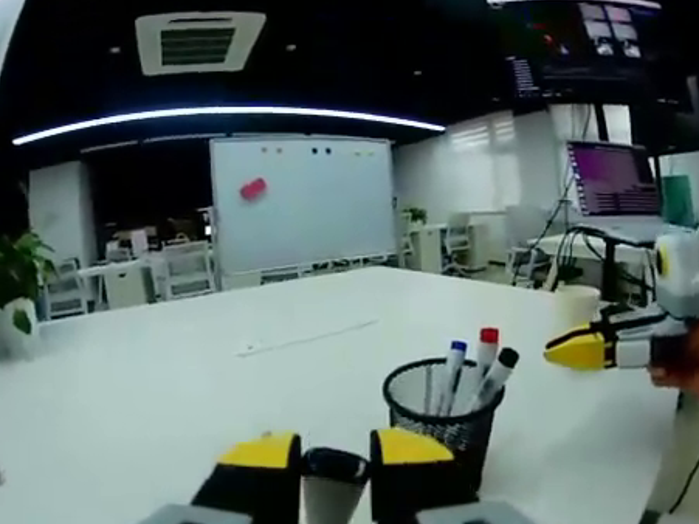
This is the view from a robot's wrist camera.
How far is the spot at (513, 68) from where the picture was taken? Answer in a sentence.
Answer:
The spot at (513, 68) sits 0.71 metres from the camera.
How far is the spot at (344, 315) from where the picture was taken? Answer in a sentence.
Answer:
The spot at (344, 315) sits 0.73 metres from the camera.
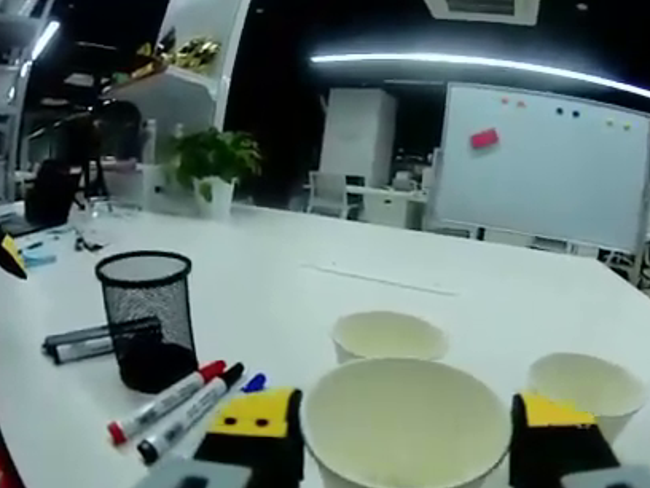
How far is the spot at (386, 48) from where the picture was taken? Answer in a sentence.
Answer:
The spot at (386, 48) sits 3.67 metres from the camera.
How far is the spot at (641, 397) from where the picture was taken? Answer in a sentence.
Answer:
The spot at (641, 397) sits 0.11 metres from the camera.
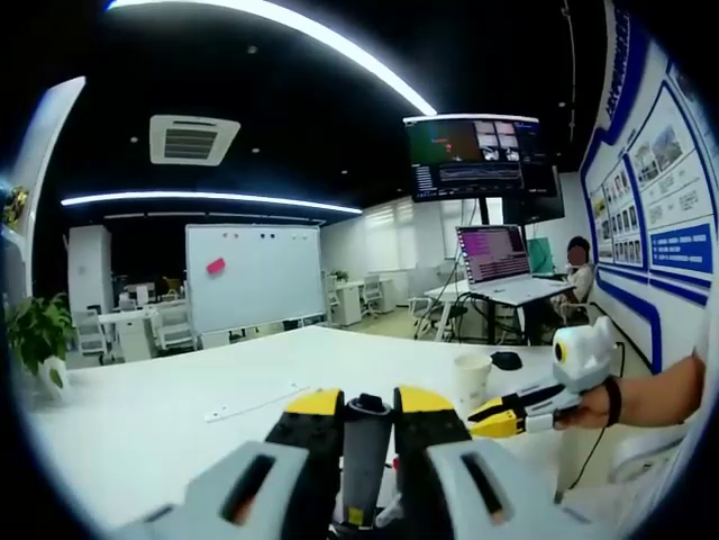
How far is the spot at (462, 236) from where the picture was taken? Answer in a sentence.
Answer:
The spot at (462, 236) sits 0.81 metres from the camera.
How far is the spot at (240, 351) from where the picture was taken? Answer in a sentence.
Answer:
The spot at (240, 351) sits 0.84 metres from the camera.
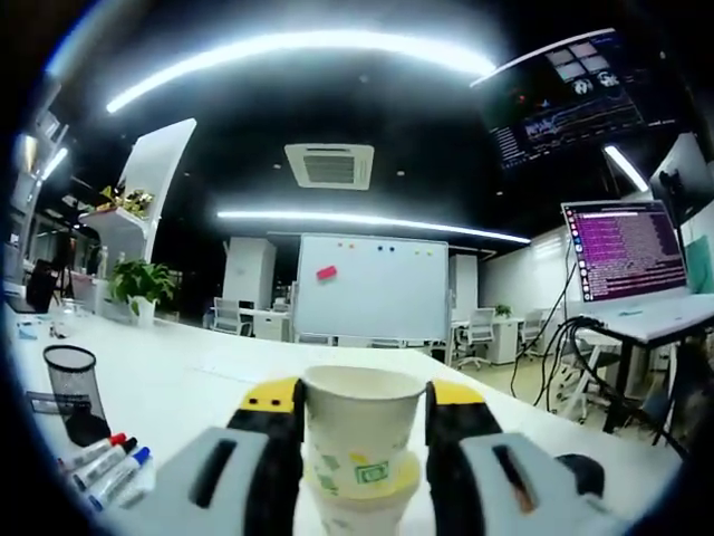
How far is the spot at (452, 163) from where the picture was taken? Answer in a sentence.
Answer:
The spot at (452, 163) sits 2.58 metres from the camera.
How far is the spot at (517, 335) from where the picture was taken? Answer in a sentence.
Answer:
The spot at (517, 335) sits 3.36 metres from the camera.
